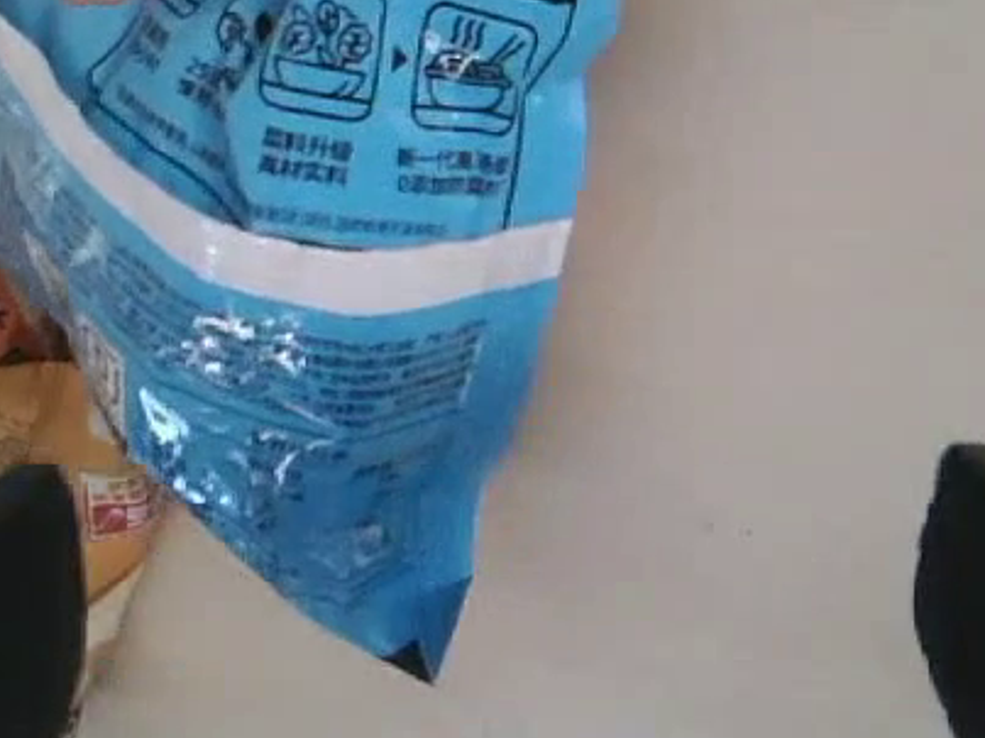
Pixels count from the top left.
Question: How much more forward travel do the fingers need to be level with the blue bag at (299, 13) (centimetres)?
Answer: Approx. 4.5 centimetres

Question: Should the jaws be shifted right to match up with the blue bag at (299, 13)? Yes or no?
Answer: No

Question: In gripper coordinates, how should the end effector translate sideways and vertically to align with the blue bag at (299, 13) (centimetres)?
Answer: Left 2.3 centimetres, up 4.4 centimetres

